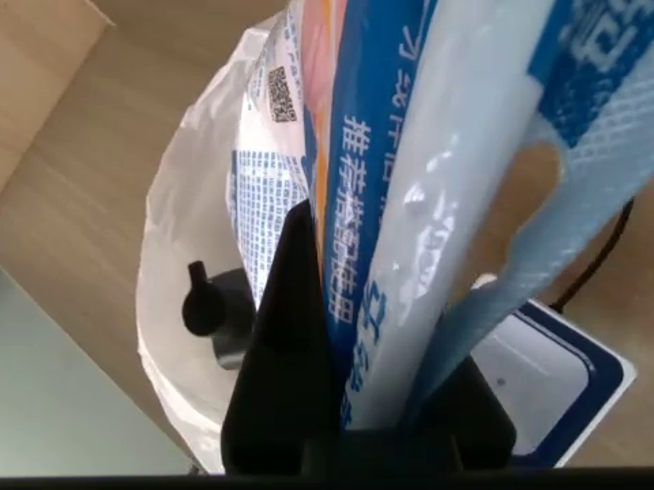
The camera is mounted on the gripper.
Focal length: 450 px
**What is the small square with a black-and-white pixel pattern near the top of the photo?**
A QR code

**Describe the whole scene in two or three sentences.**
A black gripper holds a blue and white plastic package printed with Chinese text over a wood-grain surface. Behind it on the left is a round container or bag of white plastic with a black object inside. On the right lies a flat white device with a dark blue border, with a dark cable near it.

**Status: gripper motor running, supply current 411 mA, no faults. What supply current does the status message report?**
The reported supply current is 411 mA.

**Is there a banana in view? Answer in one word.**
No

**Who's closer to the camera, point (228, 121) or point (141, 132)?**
Looks like point (228, 121).

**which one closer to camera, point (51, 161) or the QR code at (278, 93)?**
The QR code at (278, 93) is in front.

